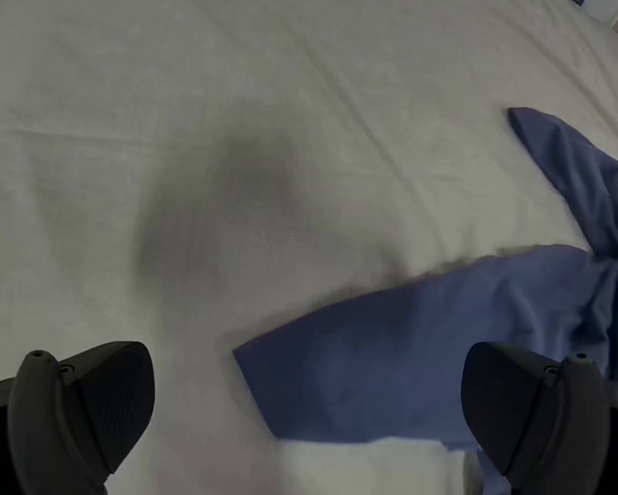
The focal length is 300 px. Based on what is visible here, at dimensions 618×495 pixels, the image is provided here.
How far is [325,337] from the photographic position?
0.155m

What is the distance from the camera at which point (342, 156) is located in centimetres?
18.8

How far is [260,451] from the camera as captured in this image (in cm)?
14.1

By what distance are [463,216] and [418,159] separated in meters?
0.051

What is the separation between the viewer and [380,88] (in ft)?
0.684

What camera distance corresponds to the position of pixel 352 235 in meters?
0.176

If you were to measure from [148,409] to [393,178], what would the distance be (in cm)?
18.1

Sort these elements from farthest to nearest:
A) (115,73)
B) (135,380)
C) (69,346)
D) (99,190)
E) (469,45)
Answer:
(469,45), (115,73), (99,190), (69,346), (135,380)

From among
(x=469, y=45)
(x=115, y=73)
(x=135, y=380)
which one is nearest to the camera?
(x=135, y=380)

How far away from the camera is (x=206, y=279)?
15.9cm

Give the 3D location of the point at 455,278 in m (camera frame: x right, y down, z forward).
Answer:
(0.091, 0.021, 0.174)

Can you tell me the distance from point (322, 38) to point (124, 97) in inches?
6.78

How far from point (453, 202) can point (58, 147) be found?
0.948 ft

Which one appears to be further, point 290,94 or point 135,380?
point 290,94

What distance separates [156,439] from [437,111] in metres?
0.298

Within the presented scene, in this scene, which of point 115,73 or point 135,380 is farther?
point 115,73

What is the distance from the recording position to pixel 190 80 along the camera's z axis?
0.187 m

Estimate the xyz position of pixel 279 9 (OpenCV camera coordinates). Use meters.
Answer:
(-0.028, -0.222, 0.220)

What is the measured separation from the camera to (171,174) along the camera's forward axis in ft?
0.555

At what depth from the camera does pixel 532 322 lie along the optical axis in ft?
0.555

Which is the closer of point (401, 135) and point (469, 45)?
point (401, 135)

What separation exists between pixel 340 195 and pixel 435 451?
0.175 m

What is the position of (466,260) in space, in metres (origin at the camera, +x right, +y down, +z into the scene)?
(0.104, 0.011, 0.183)
